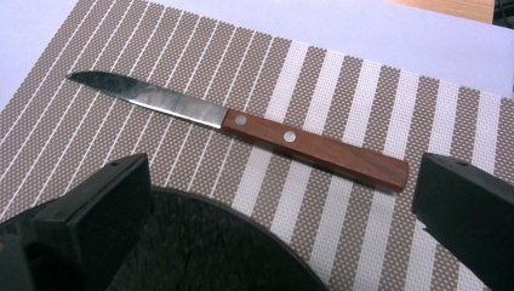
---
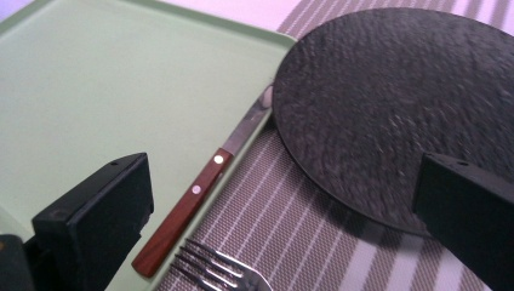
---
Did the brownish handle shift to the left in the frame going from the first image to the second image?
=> yes
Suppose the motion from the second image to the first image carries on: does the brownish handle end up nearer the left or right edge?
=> right
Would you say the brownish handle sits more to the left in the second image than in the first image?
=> yes
